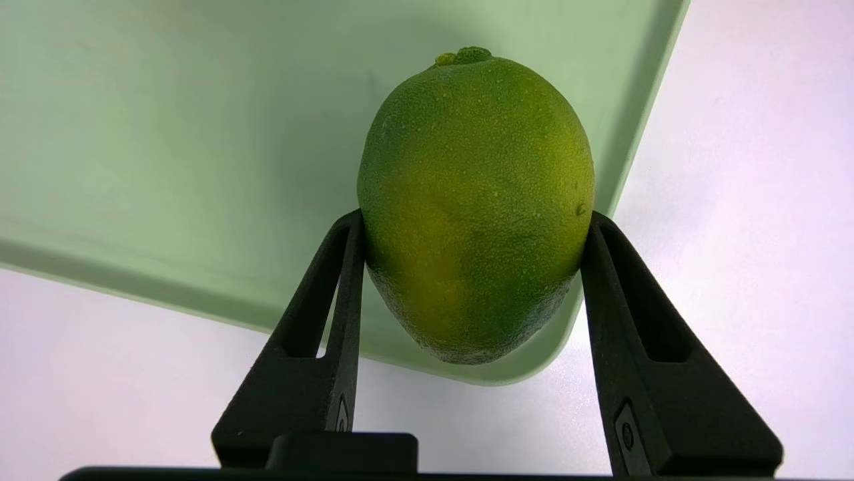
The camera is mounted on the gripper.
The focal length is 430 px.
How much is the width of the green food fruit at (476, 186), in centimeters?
approx. 6.2 centimeters
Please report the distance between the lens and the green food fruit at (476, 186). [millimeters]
approx. 98 millimeters
